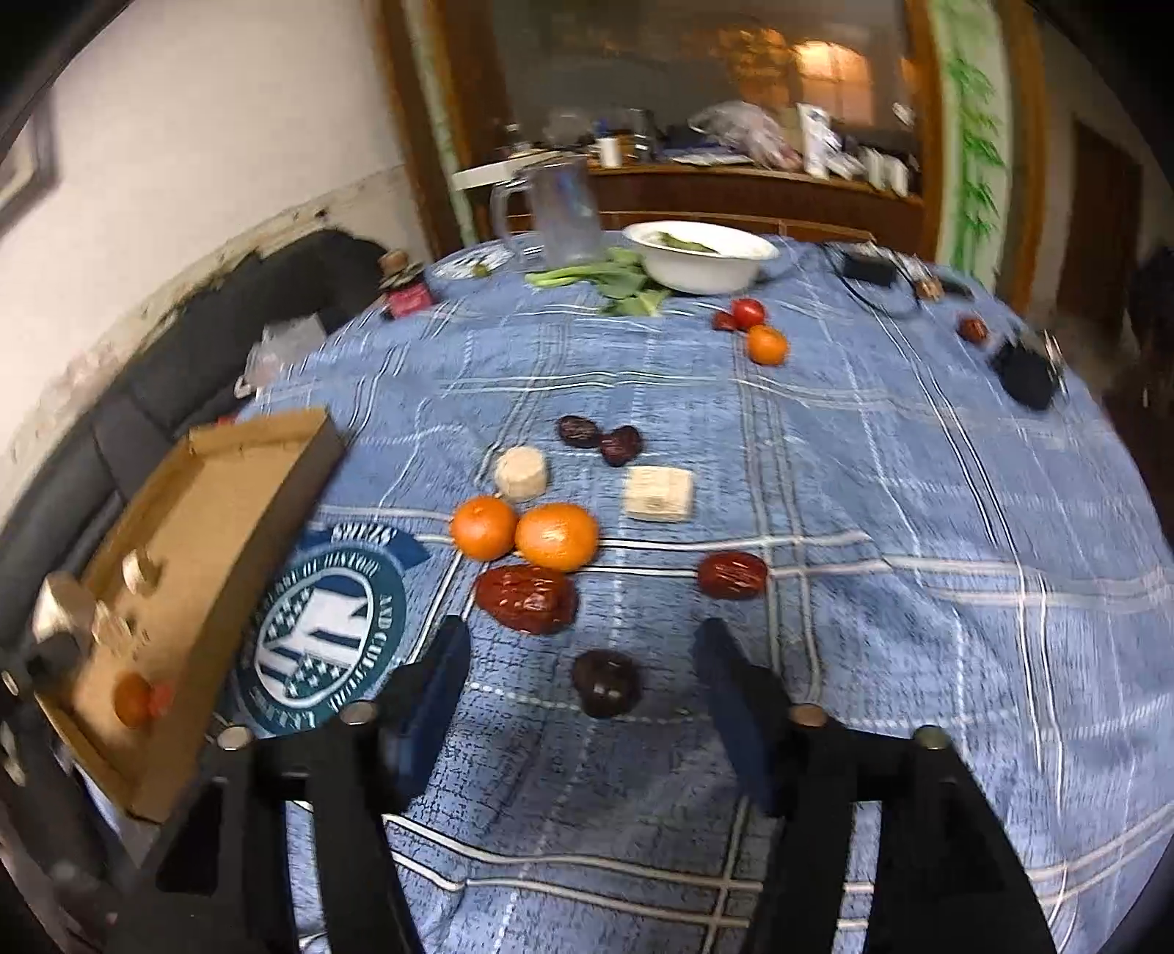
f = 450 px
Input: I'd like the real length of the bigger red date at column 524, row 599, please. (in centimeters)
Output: 4.4 centimeters.
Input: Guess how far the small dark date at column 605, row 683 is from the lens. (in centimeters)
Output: The small dark date at column 605, row 683 sits about 15.5 centimeters away.
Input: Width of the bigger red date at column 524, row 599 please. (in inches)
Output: I'd put it at 1.1 inches.
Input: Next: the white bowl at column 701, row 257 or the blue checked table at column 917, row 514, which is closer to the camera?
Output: It's the blue checked table.
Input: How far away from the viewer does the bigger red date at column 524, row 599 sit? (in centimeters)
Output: Maybe 17.7 centimeters.
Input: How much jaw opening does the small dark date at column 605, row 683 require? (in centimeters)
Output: It measures about 2.6 centimeters.
